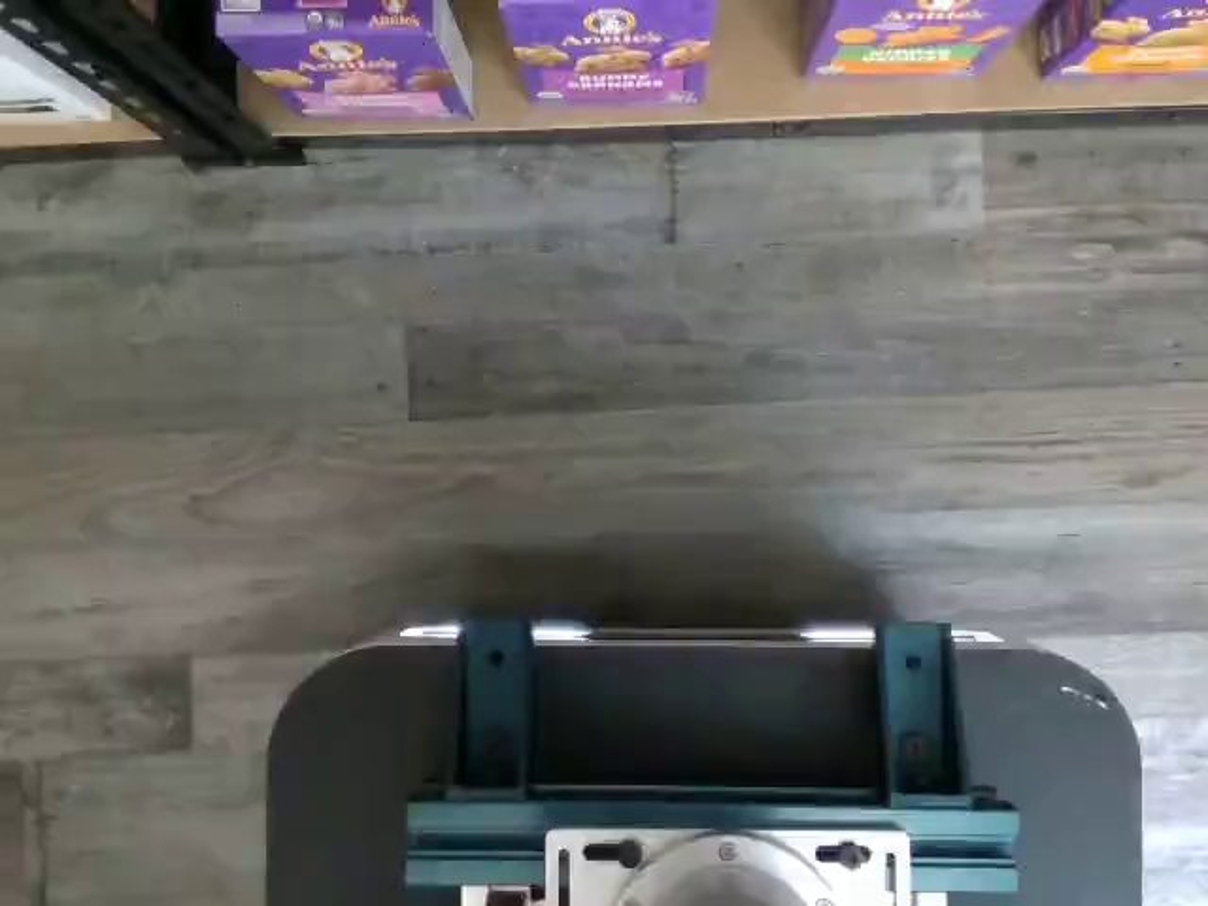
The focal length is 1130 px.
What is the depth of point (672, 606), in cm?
98.3
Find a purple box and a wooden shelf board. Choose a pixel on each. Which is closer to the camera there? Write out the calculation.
Purple box: at (580, 51), depth ≈ 79.6 cm
Wooden shelf board: at (757, 83), depth ≈ 91.9 cm
Compare the depths: 79.6 < 91.9
Closer: purple box
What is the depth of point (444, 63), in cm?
78.1
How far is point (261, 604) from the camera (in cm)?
99.3
